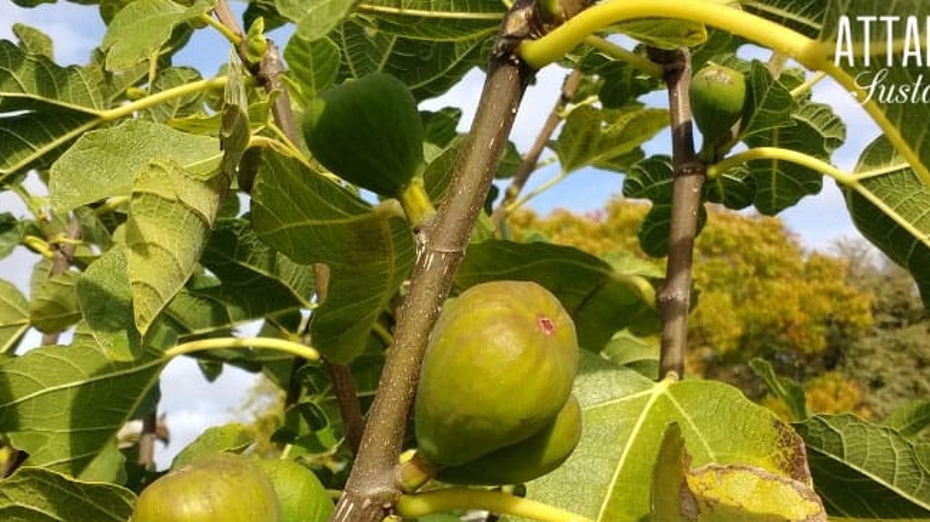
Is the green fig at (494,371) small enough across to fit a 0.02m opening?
no
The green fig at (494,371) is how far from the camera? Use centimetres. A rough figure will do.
38
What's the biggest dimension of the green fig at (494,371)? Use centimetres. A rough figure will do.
5
